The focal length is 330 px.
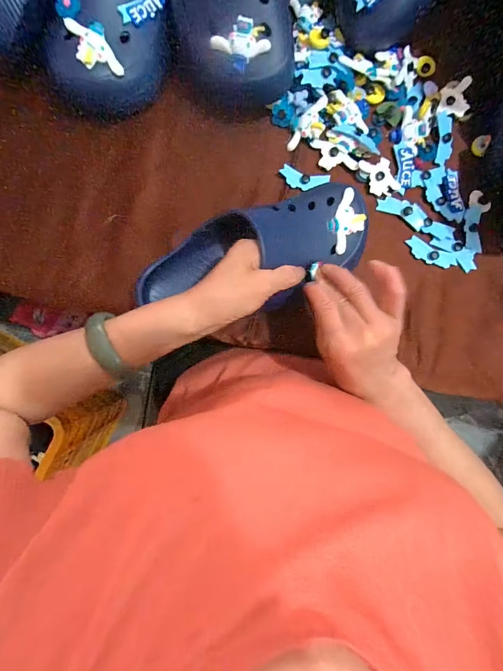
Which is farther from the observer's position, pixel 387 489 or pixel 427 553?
pixel 387 489

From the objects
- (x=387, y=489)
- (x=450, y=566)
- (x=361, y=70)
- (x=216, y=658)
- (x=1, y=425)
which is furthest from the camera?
(x=361, y=70)

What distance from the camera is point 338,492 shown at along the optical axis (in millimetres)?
202

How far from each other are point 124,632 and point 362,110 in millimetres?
511

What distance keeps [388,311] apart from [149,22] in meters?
0.388

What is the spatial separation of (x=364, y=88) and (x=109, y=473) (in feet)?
1.629

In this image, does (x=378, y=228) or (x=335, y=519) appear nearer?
(x=335, y=519)

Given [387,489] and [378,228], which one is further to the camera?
[378,228]

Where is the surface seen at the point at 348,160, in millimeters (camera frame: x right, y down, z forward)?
(116, -210, 390)

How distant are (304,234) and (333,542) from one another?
0.848ft

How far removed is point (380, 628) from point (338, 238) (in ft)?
0.987

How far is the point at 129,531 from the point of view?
0.594 ft

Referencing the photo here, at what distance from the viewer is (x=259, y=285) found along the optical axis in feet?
0.925

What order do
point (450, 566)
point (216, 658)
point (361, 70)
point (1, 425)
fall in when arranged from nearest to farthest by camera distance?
point (216, 658)
point (450, 566)
point (1, 425)
point (361, 70)

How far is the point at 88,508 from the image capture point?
19.5 cm

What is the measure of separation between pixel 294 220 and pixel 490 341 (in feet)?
0.940

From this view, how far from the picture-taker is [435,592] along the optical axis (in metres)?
0.170

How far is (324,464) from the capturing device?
0.216 metres

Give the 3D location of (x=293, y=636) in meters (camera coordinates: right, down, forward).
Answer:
(0.019, 0.136, 0.147)

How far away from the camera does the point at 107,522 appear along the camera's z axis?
0.186 m

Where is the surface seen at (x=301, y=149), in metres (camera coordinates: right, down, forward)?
(0.061, -0.227, 0.397)

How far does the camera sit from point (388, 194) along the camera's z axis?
1.311ft

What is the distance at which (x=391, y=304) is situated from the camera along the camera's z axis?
0.277m
